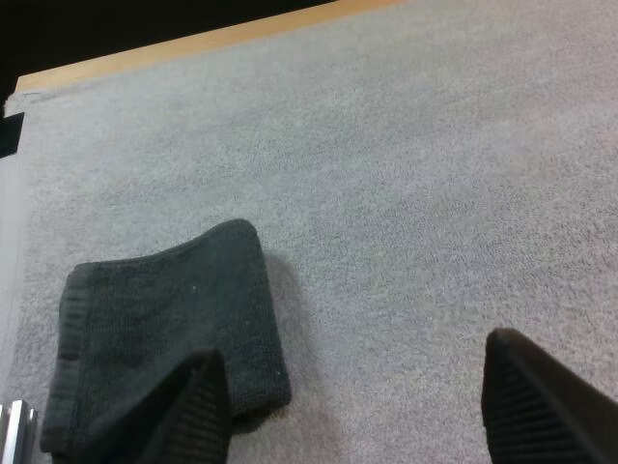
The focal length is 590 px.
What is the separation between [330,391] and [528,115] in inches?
10.83

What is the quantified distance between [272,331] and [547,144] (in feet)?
0.846

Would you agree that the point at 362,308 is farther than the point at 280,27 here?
No

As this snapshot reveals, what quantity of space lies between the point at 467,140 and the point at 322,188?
0.401ft

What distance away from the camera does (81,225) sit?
462mm

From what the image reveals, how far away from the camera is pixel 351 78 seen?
52.8 centimetres

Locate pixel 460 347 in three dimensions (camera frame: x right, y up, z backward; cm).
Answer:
(8.5, -6.5, -36.6)

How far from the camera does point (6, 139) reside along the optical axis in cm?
52.8

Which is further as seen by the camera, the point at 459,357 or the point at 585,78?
the point at 585,78

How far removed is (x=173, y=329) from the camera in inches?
14.47

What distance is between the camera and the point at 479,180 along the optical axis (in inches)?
17.41

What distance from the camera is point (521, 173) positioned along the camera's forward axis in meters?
0.441

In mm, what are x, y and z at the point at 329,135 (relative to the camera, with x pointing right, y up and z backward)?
(6, 89, -489)

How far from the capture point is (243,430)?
0.352 meters

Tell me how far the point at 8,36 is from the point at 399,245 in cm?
50.4

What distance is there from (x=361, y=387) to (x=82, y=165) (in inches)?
12.13

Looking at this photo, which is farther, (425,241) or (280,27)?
(280,27)

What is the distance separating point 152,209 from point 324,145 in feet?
0.484

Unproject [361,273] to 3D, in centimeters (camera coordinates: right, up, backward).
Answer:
(2.7, -2.1, -40.7)

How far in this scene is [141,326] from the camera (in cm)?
37.4

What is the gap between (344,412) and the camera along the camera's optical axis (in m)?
0.351
